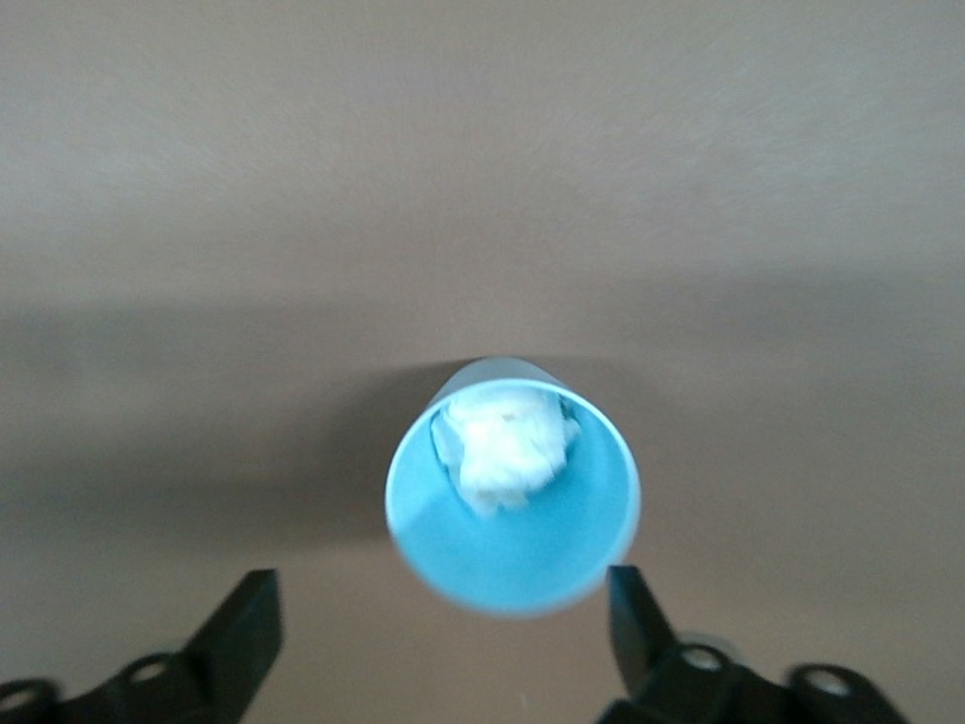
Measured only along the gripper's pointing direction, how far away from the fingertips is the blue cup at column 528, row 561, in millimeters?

39 millimeters ahead.

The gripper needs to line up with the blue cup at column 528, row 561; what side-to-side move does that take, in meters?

0.026 meters to the right or so.

